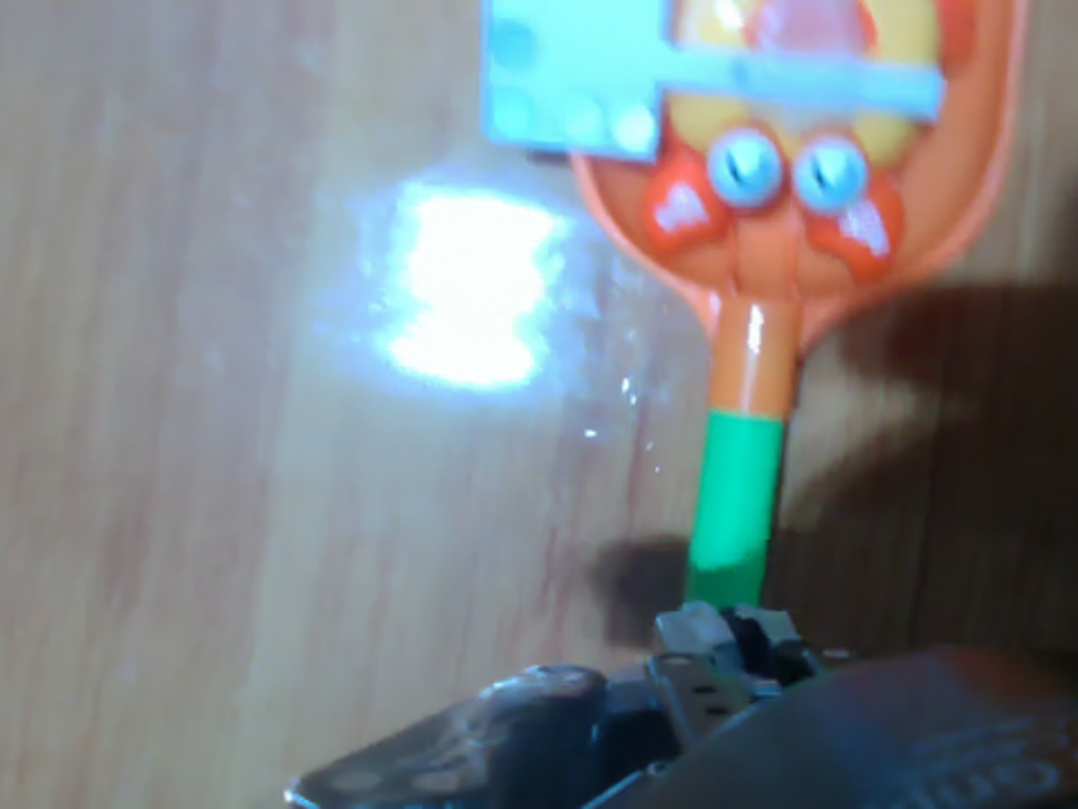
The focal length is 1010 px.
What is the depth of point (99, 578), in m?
0.304
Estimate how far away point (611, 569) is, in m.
0.289
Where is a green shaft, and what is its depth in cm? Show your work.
Position in the image: (737, 479)
Edges: (698, 506), (771, 517)
Size in pixels = sqrt((771 - 698)^2 + (517 - 506)^2) = 74 px
True size ≈ 1.8 cm
Distance from the camera = focal length * true size / size in pixels = 1010 * 1.8 / 74 = 24.6 cm
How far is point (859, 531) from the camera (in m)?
0.280
